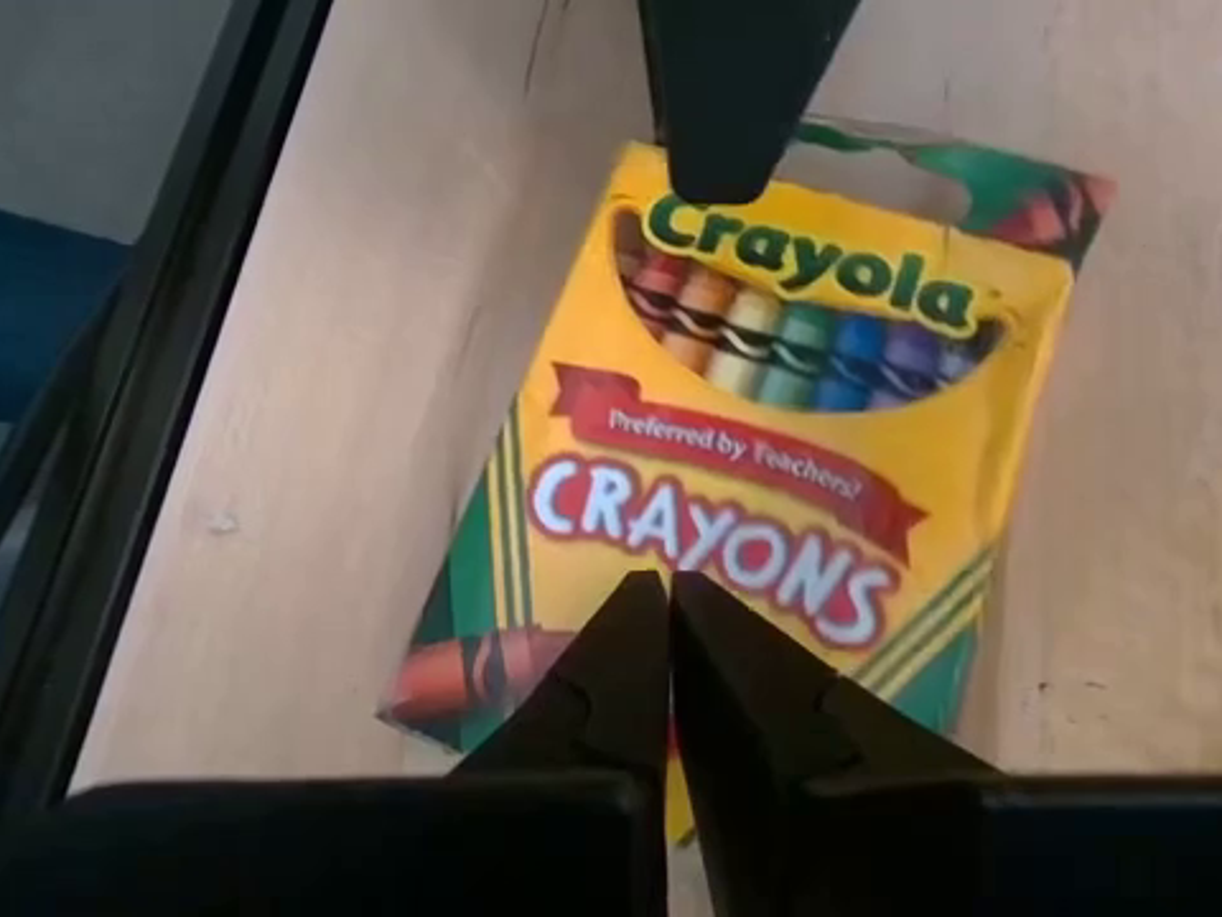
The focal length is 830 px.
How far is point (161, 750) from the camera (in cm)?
11.9
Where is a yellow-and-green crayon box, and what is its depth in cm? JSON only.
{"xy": [765, 434], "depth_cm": 11.4}
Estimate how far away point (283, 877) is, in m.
0.036
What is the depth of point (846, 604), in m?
0.108
